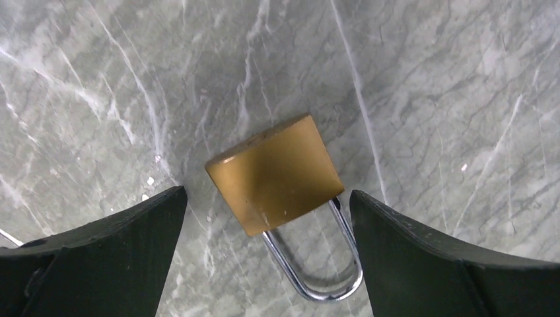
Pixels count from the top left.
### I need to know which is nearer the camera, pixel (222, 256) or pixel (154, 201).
Pixel (154, 201).

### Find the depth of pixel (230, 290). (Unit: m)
Around 0.177 metres.

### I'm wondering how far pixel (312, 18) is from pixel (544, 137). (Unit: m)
Around 0.149 metres.

